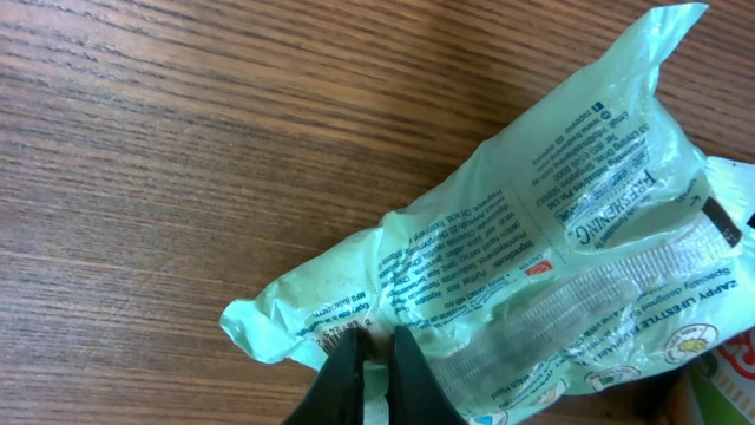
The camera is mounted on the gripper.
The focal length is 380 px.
**Question:** lateral offset of the green packet at (551,269) from the gripper fingers? A rough figure will do.
**Answer:** 38 mm right, roughly.

**Question:** wrist camera: gripper needs up or down to point at the green packet at (551,269)?
**Answer:** I'd say up.

